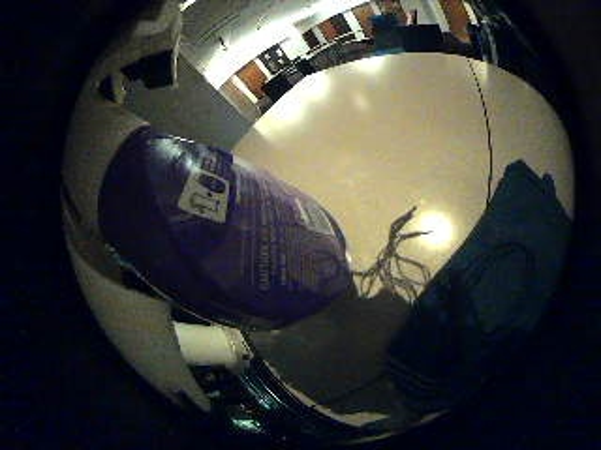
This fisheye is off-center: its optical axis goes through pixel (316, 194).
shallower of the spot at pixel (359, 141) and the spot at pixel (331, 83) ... The spot at pixel (359, 141).
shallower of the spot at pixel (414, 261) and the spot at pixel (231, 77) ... The spot at pixel (414, 261).
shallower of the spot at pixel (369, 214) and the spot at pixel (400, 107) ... The spot at pixel (369, 214).
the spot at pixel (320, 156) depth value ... 0.24 metres.
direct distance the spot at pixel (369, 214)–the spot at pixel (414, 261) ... 0.06 metres.
